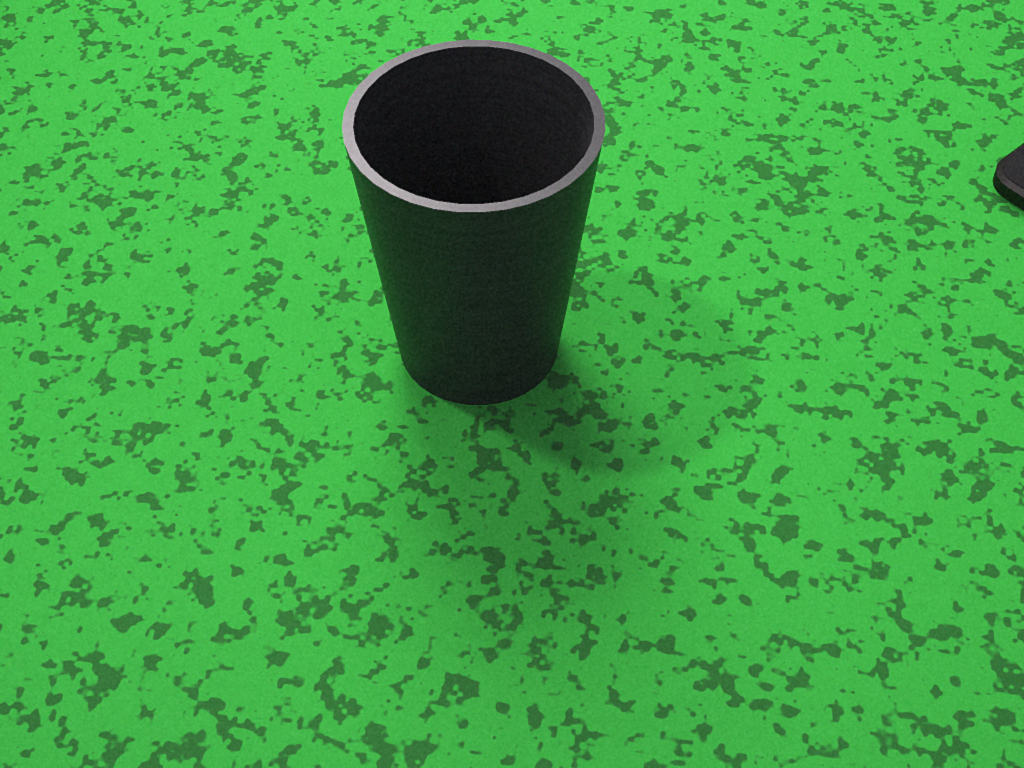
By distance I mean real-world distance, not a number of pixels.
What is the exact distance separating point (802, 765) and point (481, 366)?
14.4 cm

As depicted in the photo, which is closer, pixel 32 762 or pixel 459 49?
pixel 32 762

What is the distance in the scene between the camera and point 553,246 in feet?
1.375

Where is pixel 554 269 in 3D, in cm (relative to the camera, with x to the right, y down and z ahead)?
(1.2, -3.2, 42.9)

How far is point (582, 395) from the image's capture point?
0.473 metres

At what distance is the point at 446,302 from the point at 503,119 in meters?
0.062

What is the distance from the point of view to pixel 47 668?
412mm

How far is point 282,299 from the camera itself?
1.637 feet

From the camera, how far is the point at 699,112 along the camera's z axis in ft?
1.833

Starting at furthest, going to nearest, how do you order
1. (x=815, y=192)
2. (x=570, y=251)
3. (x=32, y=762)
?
(x=815, y=192)
(x=570, y=251)
(x=32, y=762)

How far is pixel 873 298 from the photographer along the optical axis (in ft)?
1.638

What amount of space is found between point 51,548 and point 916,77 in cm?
34.9

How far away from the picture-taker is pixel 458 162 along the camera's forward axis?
46.4cm

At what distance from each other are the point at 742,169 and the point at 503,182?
4.31 inches

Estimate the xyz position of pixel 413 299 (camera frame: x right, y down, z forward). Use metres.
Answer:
(-0.028, -0.024, 0.435)

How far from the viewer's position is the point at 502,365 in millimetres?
454

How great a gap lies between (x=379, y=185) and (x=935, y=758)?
0.672 feet

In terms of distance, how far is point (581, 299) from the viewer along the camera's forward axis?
1.637 feet

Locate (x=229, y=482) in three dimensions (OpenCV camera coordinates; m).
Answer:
(-0.082, 0.029, 0.452)

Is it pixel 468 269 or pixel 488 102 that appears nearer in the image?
pixel 468 269

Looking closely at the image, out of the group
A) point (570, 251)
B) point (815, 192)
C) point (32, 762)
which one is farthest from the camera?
point (815, 192)

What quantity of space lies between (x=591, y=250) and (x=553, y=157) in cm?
6.7

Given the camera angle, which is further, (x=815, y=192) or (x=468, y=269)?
(x=815, y=192)
